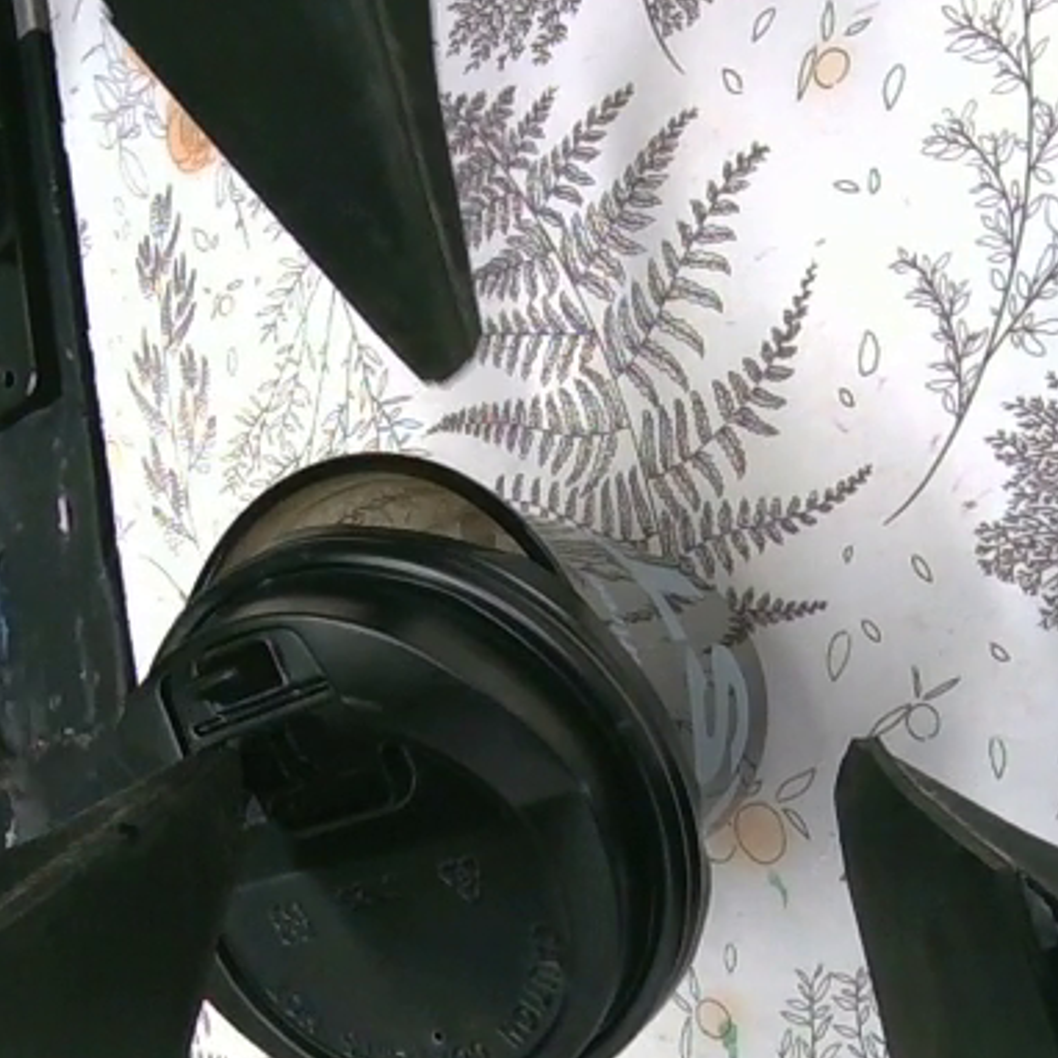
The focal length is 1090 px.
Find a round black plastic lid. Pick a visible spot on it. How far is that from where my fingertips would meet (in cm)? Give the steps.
Where the fingertips would meet: at (539, 775), depth ~ 14.9 cm
Round black plastic lid: at (438, 846), depth ~ 13.9 cm
Forward = object depth - fingertip depth = 13.9 - 14.9 = -1.0 cm
Right of the fingertips ~ -1.3 cm
Down from the fingertips ~ 0.8 cm
Distance = sqrt(forward**2 + right**2 + down**2) = sqrt((-1.0)**2 + (-1.3)**2 + 0.8**2) = 1.8 cm
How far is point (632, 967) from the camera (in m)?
0.14
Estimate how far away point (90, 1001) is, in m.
0.10
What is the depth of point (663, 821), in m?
0.14
